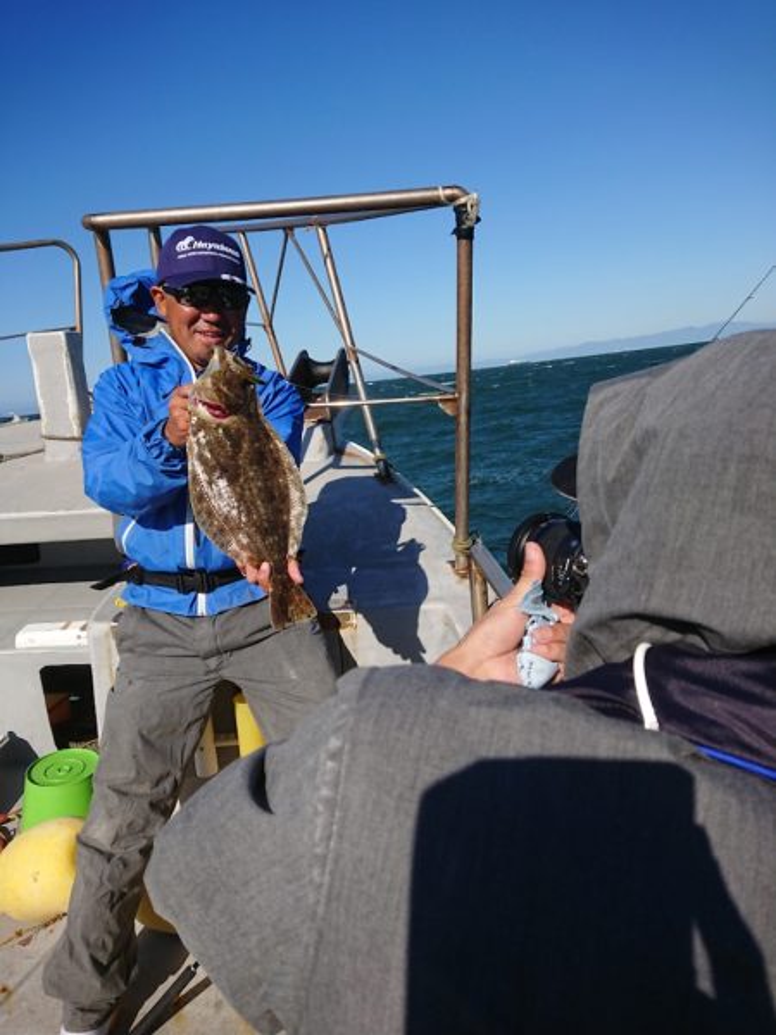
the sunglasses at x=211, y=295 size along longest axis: 0.17 m.
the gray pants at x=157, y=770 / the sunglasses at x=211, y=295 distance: 0.90 m.
